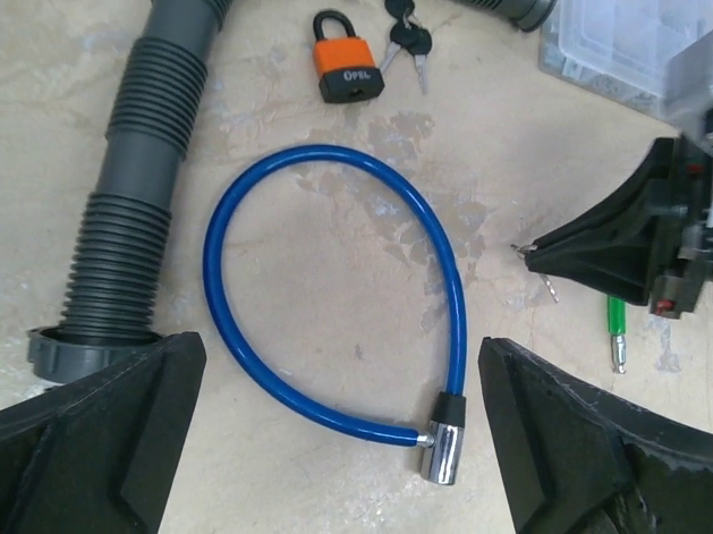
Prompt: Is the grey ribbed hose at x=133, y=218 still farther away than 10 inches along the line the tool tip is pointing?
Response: No.

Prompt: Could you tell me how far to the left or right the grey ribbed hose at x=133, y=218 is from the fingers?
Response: Left: 119 millimeters.

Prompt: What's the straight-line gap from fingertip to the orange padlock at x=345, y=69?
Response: 259 millimeters.

